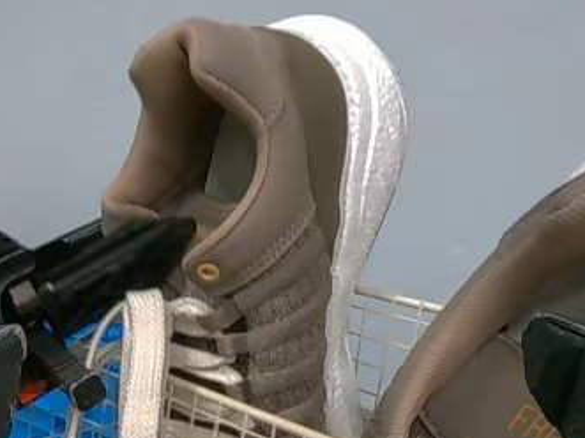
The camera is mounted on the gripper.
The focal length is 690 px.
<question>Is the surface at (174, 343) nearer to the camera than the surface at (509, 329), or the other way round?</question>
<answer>The surface at (509, 329)</answer>
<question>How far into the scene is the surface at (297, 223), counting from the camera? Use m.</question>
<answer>0.236 m</answer>
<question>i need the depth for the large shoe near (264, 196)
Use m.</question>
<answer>0.225 m</answer>
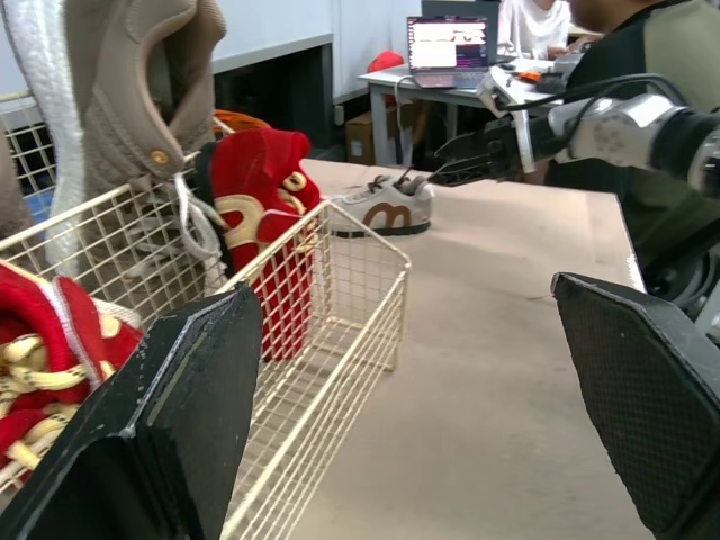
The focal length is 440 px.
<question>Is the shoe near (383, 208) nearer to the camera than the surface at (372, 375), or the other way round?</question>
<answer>The surface at (372, 375)</answer>
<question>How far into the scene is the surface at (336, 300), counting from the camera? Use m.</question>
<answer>0.449 m</answer>
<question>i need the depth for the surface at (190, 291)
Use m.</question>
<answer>0.305 m</answer>
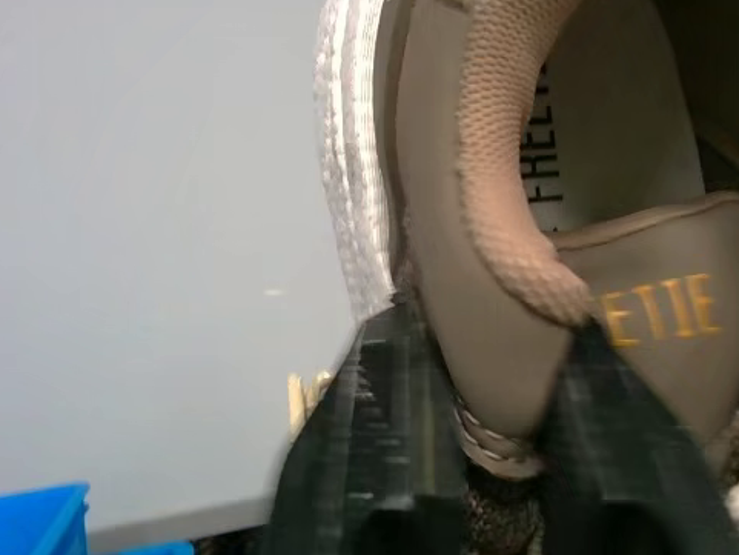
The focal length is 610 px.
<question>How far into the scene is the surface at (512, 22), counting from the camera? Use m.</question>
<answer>0.068 m</answer>
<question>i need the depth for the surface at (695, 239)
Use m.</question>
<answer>0.087 m</answer>
